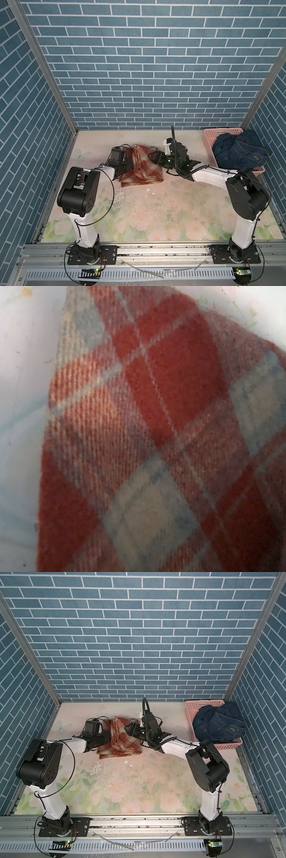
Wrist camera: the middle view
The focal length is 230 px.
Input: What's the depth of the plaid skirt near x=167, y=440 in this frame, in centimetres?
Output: 11.2 centimetres
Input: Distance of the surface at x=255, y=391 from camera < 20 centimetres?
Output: Yes
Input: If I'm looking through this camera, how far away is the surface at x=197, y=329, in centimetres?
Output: 12.3 centimetres
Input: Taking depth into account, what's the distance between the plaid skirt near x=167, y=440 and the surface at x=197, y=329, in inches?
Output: 2.2 inches
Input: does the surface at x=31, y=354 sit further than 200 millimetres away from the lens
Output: No
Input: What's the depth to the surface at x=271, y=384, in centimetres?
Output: 14.2 centimetres
